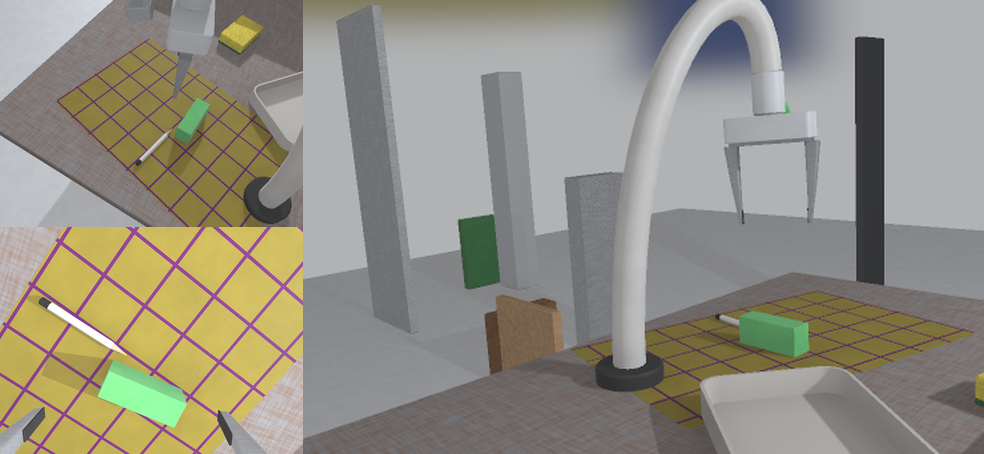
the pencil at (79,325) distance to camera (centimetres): 28
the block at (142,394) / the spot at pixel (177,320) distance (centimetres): 10
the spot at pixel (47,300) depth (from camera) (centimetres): 28
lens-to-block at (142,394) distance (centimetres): 27
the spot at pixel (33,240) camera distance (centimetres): 27
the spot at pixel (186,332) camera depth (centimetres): 30
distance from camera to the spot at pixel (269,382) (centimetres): 32
